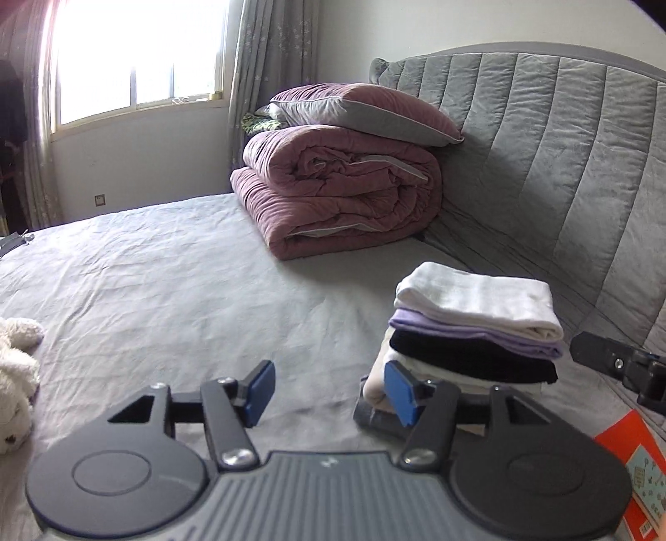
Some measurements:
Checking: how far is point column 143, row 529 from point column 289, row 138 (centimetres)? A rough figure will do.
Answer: About 76 centimetres apart.
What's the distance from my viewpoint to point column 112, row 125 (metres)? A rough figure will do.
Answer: Point column 112, row 125 sits about 1.59 metres away.
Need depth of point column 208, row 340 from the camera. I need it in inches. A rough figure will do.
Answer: Looks like 19 inches.
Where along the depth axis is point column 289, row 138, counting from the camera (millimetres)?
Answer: Depth: 674 millimetres.
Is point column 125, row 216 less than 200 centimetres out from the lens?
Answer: Yes.
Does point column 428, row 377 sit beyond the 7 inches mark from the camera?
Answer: Yes.
